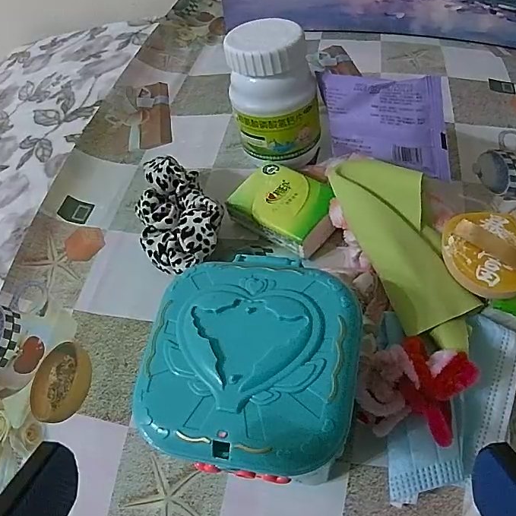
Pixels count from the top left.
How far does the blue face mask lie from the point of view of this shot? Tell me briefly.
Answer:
20.5 centimeters, roughly.
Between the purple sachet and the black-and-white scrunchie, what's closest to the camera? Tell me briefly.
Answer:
That's the purple sachet.
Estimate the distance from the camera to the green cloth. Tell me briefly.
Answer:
Roughly 22.2 centimeters.
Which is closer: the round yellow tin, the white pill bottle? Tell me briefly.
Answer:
Going with the round yellow tin.
